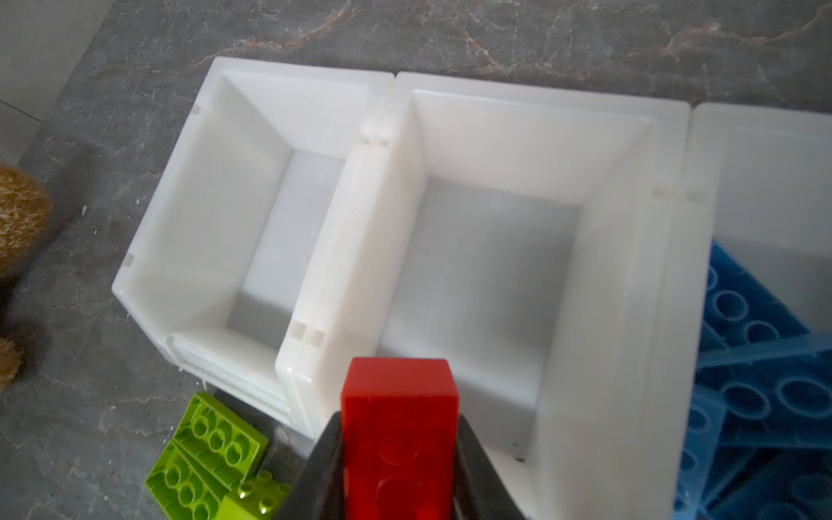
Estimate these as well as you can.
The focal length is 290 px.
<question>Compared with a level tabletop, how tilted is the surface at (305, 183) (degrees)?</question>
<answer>2</answer>
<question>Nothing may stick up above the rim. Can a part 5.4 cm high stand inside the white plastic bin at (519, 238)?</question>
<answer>Yes</answer>
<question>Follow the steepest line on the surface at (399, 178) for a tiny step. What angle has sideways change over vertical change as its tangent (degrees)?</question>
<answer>0</answer>
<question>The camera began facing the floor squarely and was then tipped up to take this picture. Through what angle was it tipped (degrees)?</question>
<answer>17</answer>
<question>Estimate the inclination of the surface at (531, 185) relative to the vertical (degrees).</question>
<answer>1</answer>
